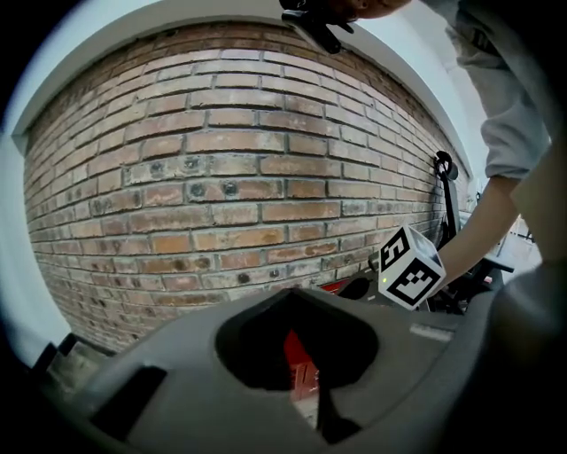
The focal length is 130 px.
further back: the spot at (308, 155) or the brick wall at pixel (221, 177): spot at (308, 155)
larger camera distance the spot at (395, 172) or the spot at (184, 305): spot at (395, 172)
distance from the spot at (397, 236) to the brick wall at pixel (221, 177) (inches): 14
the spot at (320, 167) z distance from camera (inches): 14
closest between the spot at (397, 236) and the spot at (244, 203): spot at (397, 236)
